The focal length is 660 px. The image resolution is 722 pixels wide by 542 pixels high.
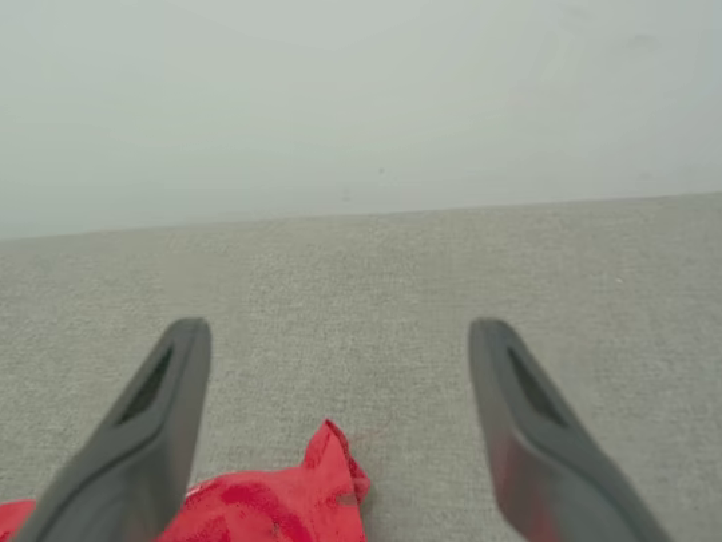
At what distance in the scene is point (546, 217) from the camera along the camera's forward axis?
47.1cm

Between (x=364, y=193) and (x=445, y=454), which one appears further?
(x=364, y=193)

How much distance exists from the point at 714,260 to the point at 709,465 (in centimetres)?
16.7

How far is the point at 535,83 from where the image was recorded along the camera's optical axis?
1.973 feet

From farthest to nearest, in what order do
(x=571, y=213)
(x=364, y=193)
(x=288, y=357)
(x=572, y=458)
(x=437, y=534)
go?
1. (x=364, y=193)
2. (x=571, y=213)
3. (x=288, y=357)
4. (x=437, y=534)
5. (x=572, y=458)

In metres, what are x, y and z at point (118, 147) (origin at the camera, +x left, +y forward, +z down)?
(0.253, 0.678, -0.129)

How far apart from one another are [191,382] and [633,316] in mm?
308

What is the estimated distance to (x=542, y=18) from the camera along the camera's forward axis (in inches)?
22.53

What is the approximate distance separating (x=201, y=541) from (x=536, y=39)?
0.51m

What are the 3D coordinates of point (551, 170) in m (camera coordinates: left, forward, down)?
(-0.182, 0.641, -0.096)

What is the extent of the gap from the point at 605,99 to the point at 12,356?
0.52 metres

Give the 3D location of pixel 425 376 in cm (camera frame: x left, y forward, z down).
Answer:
(-3.2, 32.7, 5.3)

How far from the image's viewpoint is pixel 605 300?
14.46 inches

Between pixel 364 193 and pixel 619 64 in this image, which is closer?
pixel 619 64

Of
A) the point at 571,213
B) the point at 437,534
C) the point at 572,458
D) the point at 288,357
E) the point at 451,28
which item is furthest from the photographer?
the point at 451,28

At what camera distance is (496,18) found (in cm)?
57.6

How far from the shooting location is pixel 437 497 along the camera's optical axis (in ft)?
0.88

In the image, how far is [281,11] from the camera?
591 mm

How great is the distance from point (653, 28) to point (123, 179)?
20.82 inches

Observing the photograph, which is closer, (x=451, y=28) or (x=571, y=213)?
(x=571, y=213)

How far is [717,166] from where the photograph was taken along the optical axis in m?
0.62

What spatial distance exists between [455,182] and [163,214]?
1.034ft

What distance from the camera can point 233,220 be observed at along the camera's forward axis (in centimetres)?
70.8
